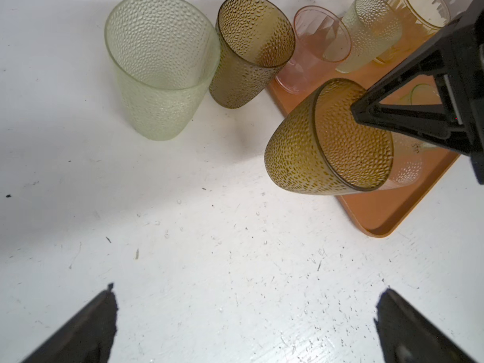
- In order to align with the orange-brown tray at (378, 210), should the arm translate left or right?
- Right
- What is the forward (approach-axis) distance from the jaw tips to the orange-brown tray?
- 21.0 cm
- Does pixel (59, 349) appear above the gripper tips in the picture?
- No
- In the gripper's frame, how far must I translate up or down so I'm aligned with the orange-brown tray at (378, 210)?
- 13.2 cm down
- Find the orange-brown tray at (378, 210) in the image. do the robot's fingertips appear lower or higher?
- Lower
